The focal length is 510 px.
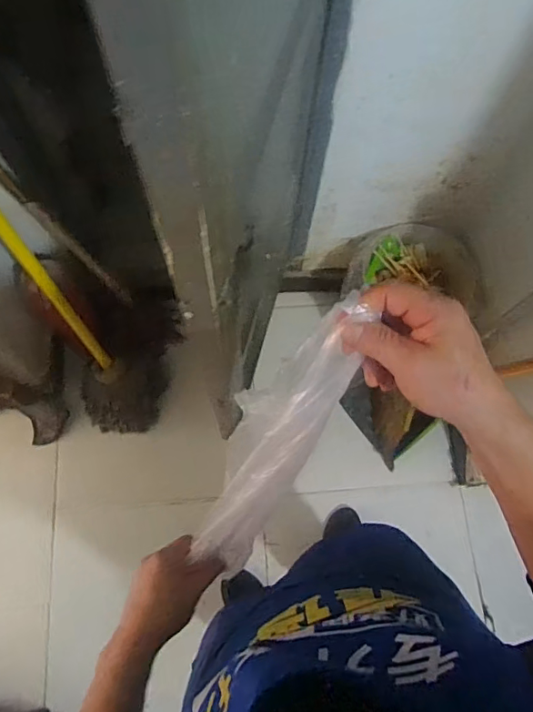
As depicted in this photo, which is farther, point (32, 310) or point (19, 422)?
point (19, 422)

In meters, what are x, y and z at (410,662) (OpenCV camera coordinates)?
(0.091, 0.193, 0.323)

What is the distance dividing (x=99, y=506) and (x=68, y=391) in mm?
348

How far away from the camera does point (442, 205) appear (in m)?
1.266

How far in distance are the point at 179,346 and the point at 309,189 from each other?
0.543 metres

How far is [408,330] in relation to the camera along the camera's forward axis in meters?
0.390

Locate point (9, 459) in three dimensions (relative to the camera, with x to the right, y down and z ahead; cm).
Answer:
(-74.1, 29.8, 147.8)

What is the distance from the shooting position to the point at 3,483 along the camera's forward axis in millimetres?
1468

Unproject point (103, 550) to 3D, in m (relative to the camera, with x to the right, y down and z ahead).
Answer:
(-0.464, 0.552, 1.455)

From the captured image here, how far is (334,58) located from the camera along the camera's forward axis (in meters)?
0.870

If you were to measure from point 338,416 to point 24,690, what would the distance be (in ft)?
3.727

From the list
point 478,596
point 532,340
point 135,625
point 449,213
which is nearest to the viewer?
point 135,625

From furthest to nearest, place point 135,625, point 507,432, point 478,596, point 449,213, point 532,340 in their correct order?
point 478,596
point 449,213
point 532,340
point 135,625
point 507,432

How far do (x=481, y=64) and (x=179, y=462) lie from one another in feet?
3.878

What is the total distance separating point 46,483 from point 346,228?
1.110 meters

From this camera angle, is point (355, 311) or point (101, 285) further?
point (101, 285)

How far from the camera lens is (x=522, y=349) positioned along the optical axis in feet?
3.644

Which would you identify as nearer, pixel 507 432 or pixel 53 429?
pixel 507 432

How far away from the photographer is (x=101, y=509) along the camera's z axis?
1465 millimetres

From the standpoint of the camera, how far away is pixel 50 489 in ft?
4.812

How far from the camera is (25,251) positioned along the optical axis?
108.8 cm

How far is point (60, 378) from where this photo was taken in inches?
59.01

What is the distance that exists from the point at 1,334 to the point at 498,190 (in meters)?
1.184
